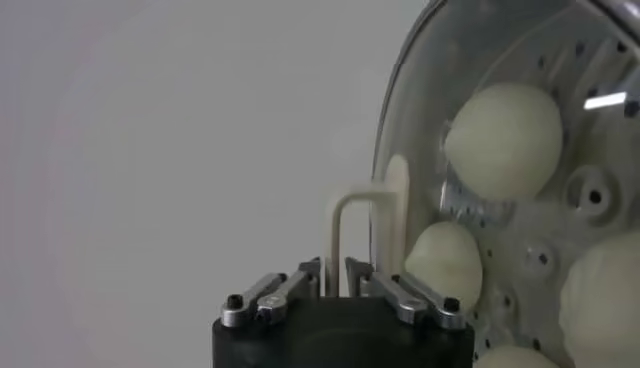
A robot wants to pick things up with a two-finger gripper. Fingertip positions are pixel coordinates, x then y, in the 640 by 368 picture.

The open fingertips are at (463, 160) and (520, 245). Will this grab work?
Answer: No

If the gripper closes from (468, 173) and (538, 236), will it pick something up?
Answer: No

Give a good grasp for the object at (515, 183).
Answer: [[497, 215], [518, 69]]

